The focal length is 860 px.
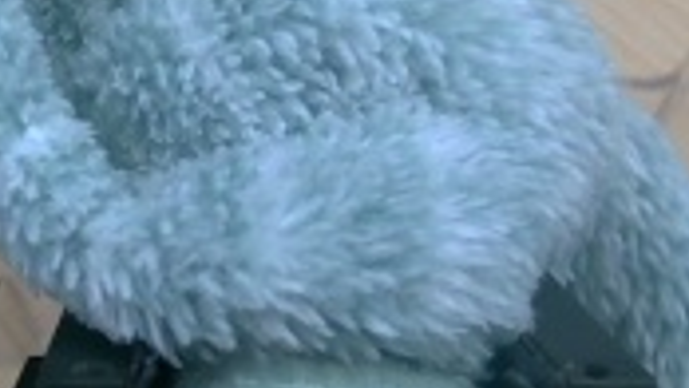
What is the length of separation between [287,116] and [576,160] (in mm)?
30

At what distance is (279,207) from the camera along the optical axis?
3.28 inches

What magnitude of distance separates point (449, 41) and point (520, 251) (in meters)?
0.02

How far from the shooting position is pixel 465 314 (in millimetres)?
82

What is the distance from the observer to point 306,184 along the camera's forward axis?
85mm

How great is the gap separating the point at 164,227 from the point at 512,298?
0.112 feet

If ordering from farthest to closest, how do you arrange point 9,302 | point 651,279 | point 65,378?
point 9,302 > point 651,279 > point 65,378

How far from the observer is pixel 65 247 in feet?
0.27

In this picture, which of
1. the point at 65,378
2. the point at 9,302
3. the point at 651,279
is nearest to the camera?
the point at 65,378

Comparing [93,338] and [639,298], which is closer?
[93,338]

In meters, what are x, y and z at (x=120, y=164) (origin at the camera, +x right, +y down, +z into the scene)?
(-0.024, -0.003, 0.091)

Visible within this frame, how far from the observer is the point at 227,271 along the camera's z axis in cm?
8.0

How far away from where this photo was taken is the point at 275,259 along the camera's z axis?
80 millimetres

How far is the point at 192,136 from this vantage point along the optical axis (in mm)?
90

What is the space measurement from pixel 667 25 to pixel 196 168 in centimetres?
35.5

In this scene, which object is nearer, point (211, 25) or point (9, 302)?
point (211, 25)

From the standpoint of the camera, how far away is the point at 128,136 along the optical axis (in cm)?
9.1

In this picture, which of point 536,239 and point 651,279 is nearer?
point 536,239

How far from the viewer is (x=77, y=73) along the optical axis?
0.308 feet

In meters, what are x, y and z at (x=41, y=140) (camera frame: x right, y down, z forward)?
(-0.031, -0.005, 0.084)

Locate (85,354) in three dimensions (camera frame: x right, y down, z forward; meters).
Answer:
(-0.025, 0.015, 0.079)

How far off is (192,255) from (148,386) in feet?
0.04
